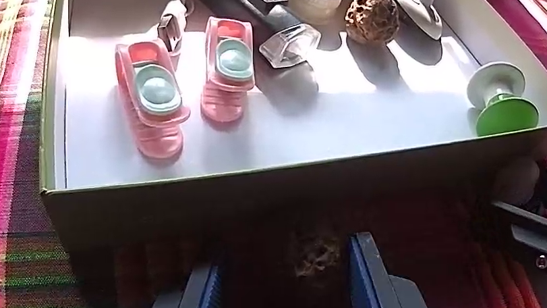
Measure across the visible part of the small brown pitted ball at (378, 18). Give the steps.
Actual size ≈ 2.9 cm
Edge pixels: (344, 18), (398, 18)
Size in the image = 398 − 344 = 54 px
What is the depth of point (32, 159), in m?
0.130
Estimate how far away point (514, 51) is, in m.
0.219
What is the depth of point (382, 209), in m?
0.155
